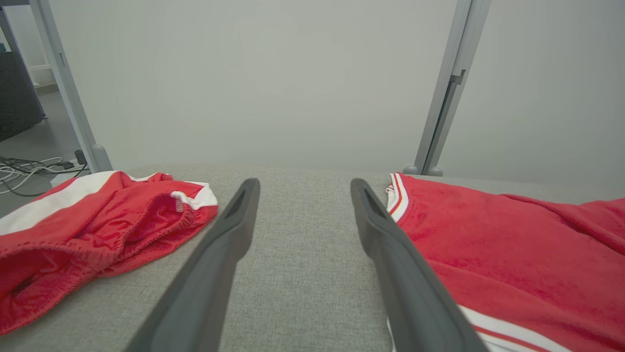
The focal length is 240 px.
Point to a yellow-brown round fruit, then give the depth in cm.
No yellow-brown round fruit in this image.
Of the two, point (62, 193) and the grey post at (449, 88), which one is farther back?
The grey post at (449, 88).
